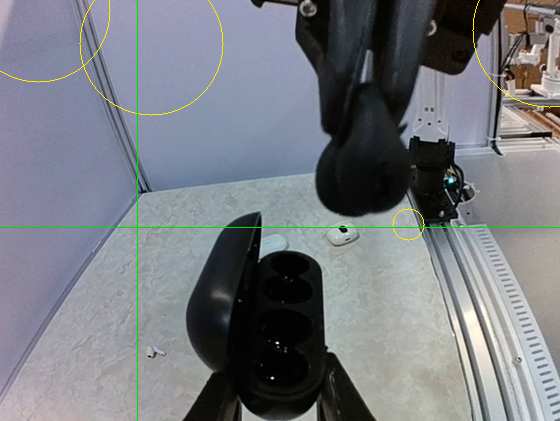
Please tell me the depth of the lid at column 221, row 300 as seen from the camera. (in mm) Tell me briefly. About 75 millimetres.
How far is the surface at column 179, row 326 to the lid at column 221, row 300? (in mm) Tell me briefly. About 450 millimetres apart.
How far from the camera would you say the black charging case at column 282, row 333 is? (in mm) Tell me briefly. Around 93 millimetres.
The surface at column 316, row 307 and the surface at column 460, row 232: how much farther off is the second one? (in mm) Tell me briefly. Roughly 418 millimetres.
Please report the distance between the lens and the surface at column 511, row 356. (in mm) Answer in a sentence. The depth is 310 millimetres.
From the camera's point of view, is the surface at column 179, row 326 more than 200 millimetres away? Yes.
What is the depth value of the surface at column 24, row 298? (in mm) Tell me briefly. Roughly 488 millimetres from the viewpoint.
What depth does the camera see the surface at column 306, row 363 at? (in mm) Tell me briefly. 80 millimetres, roughly.
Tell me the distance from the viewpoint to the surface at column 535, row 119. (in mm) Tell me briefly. Approximately 846 millimetres.
